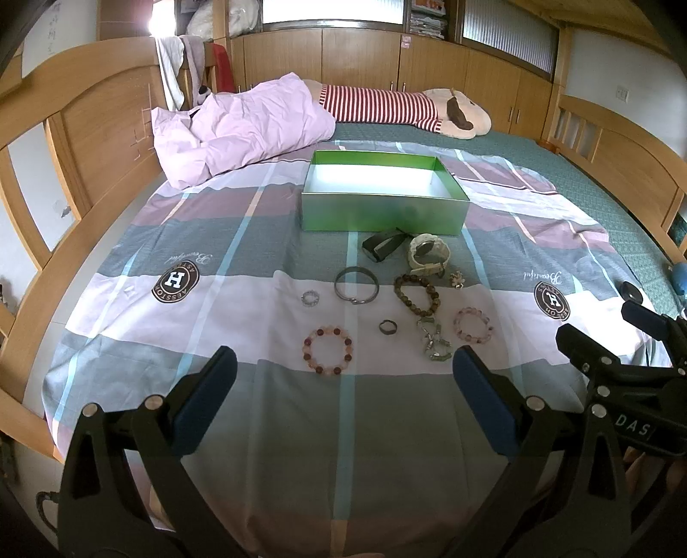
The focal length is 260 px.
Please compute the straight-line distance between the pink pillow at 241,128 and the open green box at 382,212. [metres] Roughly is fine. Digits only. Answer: 0.48
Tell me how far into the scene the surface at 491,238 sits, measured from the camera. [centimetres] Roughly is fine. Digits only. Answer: 44
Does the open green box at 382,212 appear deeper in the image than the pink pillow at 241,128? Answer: No
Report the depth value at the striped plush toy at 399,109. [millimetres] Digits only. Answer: 955
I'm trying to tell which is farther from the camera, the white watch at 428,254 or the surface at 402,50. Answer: surface at 402,50
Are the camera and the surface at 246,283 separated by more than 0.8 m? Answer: No
